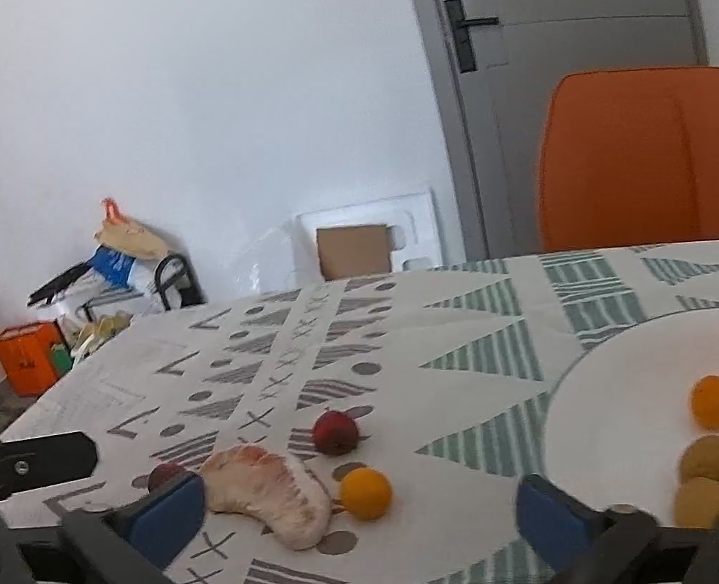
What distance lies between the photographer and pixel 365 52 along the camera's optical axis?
1503 mm

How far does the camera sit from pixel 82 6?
1.57 m

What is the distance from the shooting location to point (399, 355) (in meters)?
0.35

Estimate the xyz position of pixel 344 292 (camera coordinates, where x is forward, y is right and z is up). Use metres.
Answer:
(0.481, -0.013, 0.000)

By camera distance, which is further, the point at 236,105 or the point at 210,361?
the point at 236,105

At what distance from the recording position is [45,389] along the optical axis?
214.2cm

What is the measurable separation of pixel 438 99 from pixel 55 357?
6.024 ft

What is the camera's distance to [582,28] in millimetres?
1329

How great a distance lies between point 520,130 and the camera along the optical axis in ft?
4.90

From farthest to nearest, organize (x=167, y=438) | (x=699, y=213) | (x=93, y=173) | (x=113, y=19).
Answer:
1. (x=93, y=173)
2. (x=113, y=19)
3. (x=699, y=213)
4. (x=167, y=438)

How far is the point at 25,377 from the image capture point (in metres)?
2.17

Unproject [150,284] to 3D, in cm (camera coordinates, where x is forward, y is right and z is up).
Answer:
(172.2, -71.2, 3.6)

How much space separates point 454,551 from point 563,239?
481 millimetres

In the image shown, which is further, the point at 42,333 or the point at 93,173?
the point at 42,333

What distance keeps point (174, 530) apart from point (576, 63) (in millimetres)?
1617

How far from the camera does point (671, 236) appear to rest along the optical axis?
2.013 feet

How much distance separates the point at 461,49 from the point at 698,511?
1526 millimetres

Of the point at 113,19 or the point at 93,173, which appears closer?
the point at 113,19

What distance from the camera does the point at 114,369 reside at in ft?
1.49

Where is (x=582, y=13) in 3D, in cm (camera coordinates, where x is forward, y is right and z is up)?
(131.0, 64.5, 83.9)

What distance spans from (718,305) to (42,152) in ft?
7.39

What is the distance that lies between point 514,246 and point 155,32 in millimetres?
1408

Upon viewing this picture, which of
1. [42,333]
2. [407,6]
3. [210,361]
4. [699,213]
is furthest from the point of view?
[42,333]
